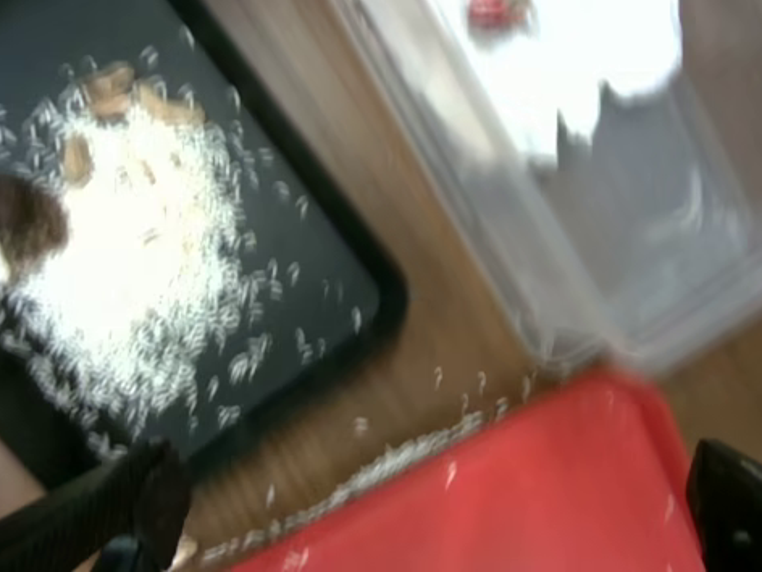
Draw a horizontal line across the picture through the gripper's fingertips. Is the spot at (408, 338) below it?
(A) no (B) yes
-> A
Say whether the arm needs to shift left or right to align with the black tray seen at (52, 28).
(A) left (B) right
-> A
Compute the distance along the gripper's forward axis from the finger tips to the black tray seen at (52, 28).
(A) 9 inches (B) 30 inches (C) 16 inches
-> A
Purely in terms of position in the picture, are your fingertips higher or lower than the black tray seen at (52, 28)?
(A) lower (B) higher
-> A
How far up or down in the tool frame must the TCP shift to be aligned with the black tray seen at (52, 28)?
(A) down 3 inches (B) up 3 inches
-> B
